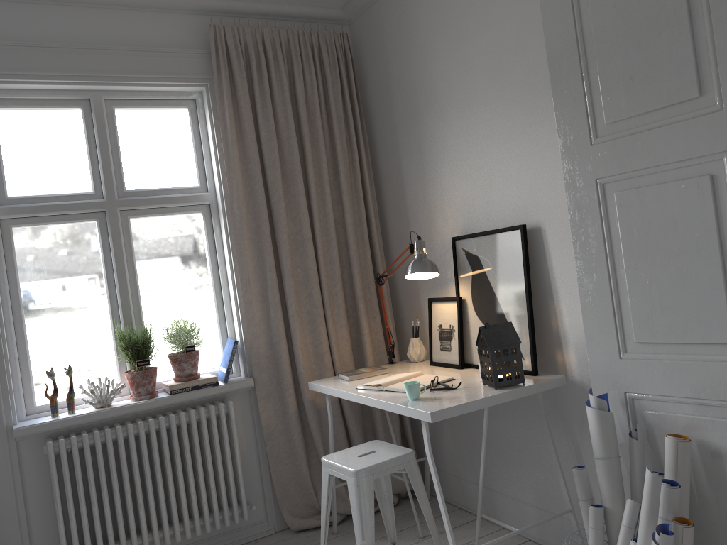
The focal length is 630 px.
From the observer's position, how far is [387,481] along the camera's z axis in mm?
2840

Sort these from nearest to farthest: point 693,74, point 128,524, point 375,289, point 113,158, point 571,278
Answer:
point 693,74
point 571,278
point 128,524
point 113,158
point 375,289

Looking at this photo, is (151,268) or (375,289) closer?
(151,268)

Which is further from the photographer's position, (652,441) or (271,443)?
(271,443)

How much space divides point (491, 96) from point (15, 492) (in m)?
2.69

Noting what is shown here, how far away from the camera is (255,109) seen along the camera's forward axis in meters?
3.33

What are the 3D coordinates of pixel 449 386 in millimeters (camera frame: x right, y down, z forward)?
(347, 467, 2532)

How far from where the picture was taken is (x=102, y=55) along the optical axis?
302 centimetres

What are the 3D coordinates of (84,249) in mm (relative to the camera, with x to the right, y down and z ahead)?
(-1359, -102, 3070)

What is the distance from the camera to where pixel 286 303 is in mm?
3256

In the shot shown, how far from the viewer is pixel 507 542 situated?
2.81 meters

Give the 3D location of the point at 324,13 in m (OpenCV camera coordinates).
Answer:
(-0.22, -1.45, 3.55)

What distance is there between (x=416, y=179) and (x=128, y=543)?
2.23 metres

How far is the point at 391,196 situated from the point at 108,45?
1622 mm

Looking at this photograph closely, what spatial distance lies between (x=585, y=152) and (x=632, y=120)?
185 millimetres

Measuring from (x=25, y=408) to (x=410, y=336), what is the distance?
1.94 meters

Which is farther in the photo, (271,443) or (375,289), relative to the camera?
(375,289)

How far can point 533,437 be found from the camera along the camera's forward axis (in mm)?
2729

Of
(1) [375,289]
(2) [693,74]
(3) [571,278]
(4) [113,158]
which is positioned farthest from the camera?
(1) [375,289]

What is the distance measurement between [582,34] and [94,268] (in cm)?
240

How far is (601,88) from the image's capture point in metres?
2.04

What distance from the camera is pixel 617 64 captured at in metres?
1.99

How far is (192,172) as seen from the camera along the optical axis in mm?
3336
